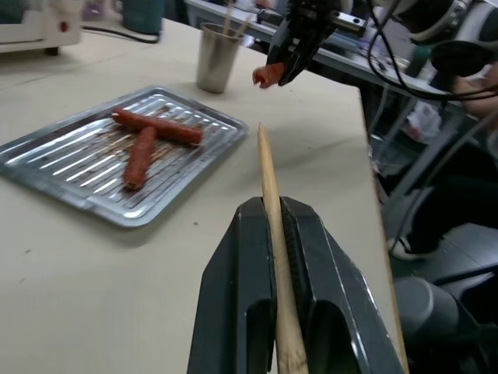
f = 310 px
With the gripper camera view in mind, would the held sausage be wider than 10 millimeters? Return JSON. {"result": true}
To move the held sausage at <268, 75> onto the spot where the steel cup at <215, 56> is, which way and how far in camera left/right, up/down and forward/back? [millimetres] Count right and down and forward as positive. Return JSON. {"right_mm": -66, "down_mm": -76, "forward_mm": 130}
